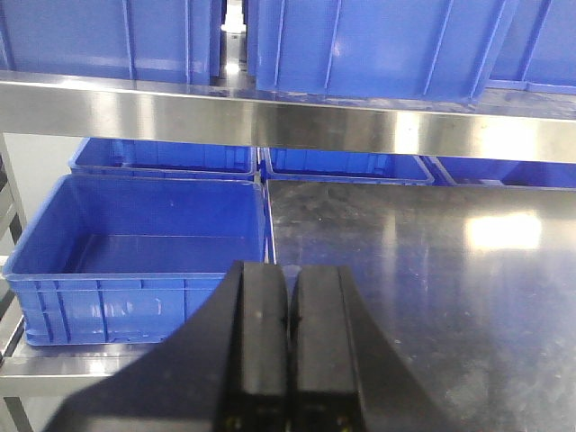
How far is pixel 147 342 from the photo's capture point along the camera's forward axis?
78.9cm

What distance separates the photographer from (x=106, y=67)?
1.699 ft

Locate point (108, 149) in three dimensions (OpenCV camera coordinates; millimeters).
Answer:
(-451, -122, 1200)

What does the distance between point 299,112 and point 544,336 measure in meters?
0.318

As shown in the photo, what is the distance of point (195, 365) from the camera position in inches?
2.91

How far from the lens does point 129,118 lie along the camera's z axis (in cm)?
49.7

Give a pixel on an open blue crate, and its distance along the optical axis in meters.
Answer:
[136, 244], 1.012 meters

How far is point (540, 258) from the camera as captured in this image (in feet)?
1.534

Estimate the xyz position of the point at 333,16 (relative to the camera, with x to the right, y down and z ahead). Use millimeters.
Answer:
(64, -206, 518)

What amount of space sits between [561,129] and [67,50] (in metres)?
0.581

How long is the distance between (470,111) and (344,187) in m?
0.173

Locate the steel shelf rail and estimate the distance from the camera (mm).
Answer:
(288, 118), 511 mm

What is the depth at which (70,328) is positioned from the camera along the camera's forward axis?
0.760m

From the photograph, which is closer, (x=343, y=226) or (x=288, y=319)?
(x=288, y=319)

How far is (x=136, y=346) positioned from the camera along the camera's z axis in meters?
0.788

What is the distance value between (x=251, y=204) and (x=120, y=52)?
553mm

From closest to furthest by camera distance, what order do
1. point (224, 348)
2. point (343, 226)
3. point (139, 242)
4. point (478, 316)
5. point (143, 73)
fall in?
point (224, 348)
point (478, 316)
point (343, 226)
point (143, 73)
point (139, 242)

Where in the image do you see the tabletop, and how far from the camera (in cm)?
(423,261), 44.3 cm

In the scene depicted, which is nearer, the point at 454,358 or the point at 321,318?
the point at 321,318

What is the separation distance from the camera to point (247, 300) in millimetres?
105
